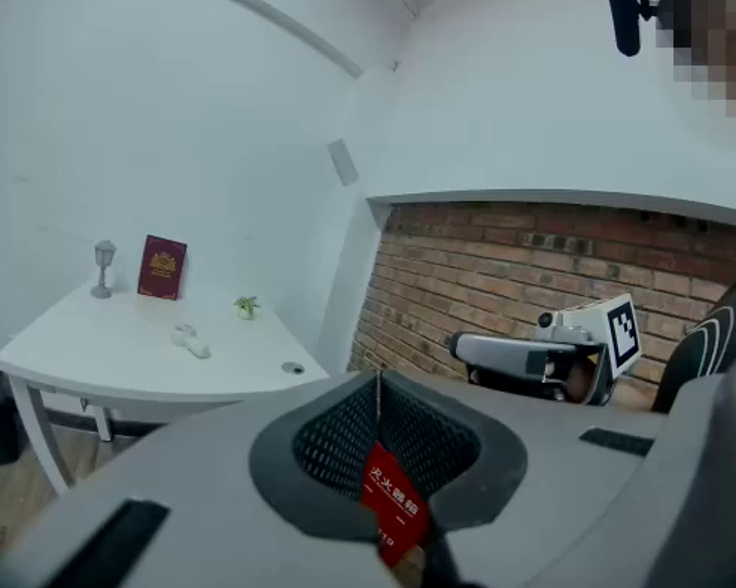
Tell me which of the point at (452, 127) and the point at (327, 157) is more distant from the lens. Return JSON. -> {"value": "point at (327, 157)"}
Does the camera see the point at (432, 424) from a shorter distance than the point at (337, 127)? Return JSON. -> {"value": true}
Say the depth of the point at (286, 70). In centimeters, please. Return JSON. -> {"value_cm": 71.4}
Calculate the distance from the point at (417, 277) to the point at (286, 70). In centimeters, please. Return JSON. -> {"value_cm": 116.0}
